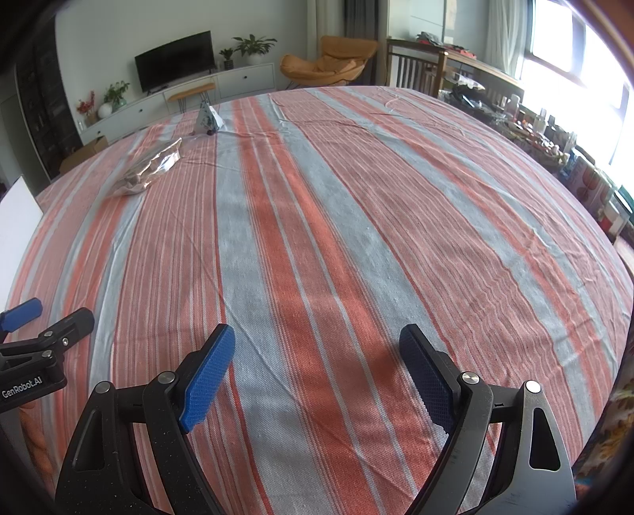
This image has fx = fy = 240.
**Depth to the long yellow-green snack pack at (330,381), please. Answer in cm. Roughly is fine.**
long yellow-green snack pack not visible

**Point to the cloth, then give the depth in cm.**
(317,238), 16 cm

